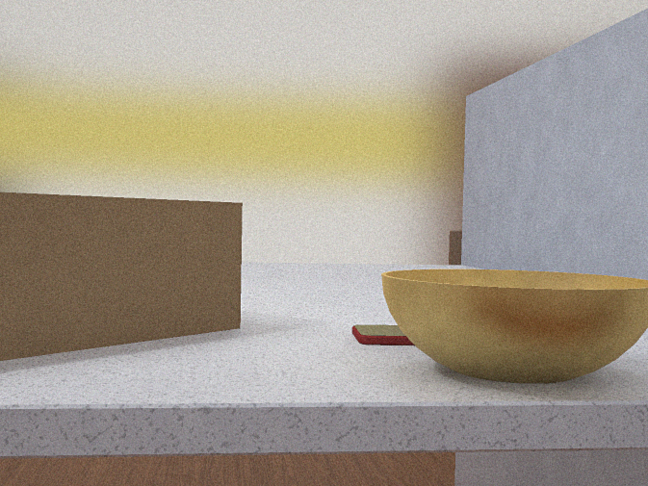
Question: Work out how far the surface at (489, 98) is from the camera's viewpoint. In cm, please.
Answer: 183.2 cm

Question: Please tell me the depth of the surface at (557, 387) as seen from the camera. In cm, please.
Answer: 50.9 cm

Question: Let me know the depth of the surface at (263, 472). In cm, please.
Answer: 261.1 cm

Question: Estimate depth: the bowl seen at (520, 319). In cm, please.
Answer: 47.0 cm

Question: From the camera, how far is the surface at (407, 444)? In cm, please.
Answer: 45.5 cm

Question: Is the camera more than 70 cm away from the surface at (567, 346)? Return a boolean.
Answer: False

Question: the surface at (246, 275) vs the surface at (644, 303), which is further away
Answer: The surface at (246, 275)

